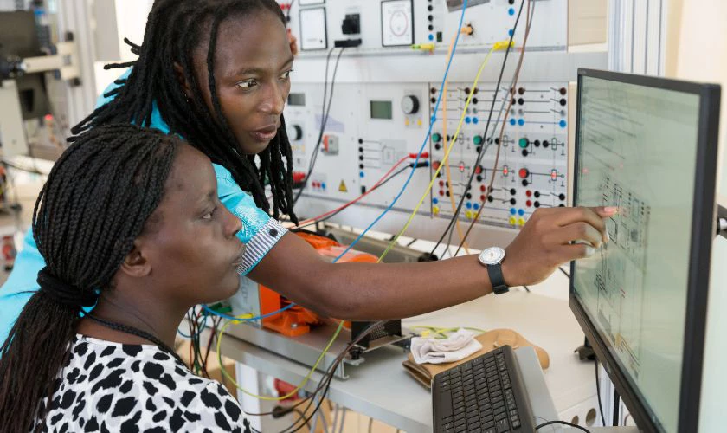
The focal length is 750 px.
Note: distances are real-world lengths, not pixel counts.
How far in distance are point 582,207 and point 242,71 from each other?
63cm

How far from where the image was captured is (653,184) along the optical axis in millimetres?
881

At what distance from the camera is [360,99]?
2.17 metres

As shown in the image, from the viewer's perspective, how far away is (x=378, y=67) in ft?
6.85

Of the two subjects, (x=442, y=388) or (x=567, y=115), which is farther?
(x=567, y=115)

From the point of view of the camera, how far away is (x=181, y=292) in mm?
1057

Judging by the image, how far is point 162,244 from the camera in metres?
1.00

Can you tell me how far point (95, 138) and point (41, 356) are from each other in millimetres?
299

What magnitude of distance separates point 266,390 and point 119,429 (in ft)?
4.99

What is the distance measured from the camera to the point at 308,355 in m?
1.61

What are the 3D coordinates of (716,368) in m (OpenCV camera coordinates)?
(0.70, 0.30, 1.50)

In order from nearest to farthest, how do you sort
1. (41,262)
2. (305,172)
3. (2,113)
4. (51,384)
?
(51,384) → (41,262) → (305,172) → (2,113)

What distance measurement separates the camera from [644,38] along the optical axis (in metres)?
1.36

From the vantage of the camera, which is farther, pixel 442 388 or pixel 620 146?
pixel 442 388

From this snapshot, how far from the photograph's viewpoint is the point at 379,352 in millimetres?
1672

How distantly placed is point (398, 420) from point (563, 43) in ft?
2.96

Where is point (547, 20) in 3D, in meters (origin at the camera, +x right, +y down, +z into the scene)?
(0.42, -0.44, 1.70)

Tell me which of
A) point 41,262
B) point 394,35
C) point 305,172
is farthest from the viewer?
point 305,172

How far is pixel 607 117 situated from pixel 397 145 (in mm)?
1026

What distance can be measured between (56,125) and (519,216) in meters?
2.49

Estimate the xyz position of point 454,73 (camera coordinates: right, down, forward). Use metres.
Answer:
(0.23, -0.36, 1.91)

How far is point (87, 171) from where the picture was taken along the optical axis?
3.23 ft

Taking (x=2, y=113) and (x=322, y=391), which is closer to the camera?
(x=322, y=391)
